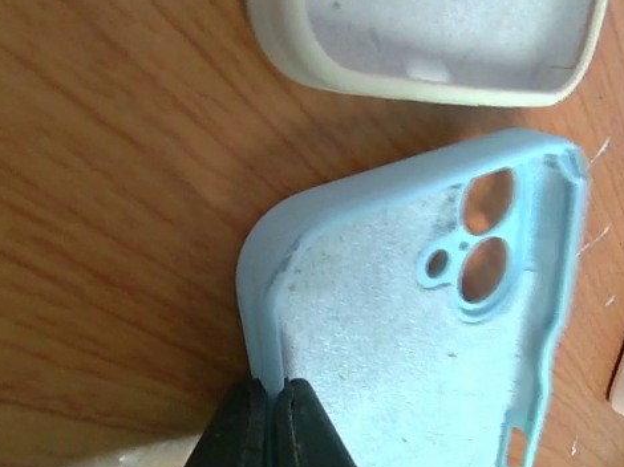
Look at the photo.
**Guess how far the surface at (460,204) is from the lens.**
I'd estimate 4.4 inches.

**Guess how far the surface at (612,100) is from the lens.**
I'd estimate 5.8 inches.

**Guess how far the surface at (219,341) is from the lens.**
I'd estimate 3.5 inches.

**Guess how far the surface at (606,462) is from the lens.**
I'd estimate 10.1 inches.

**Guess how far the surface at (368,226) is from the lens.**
I'd estimate 3.9 inches.

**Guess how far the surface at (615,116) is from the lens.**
I'd estimate 5.9 inches.

